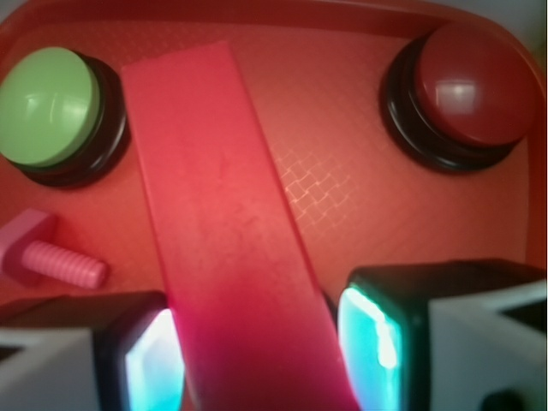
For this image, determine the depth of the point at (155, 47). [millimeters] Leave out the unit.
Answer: 179
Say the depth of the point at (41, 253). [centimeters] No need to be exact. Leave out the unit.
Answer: 14
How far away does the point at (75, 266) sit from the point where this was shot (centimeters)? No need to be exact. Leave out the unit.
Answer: 14
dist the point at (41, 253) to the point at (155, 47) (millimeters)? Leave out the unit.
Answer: 143
